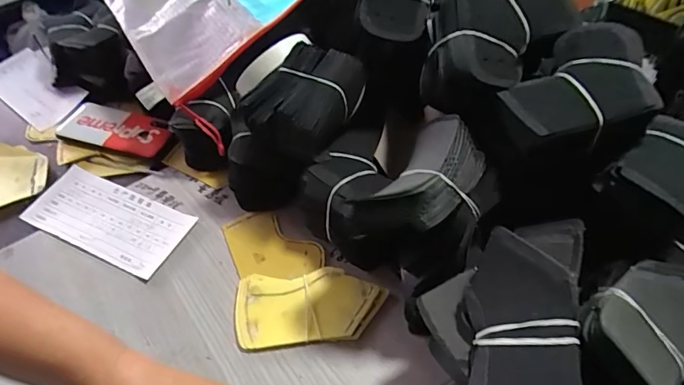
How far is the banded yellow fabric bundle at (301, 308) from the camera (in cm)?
48.0
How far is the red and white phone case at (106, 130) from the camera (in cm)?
65.7
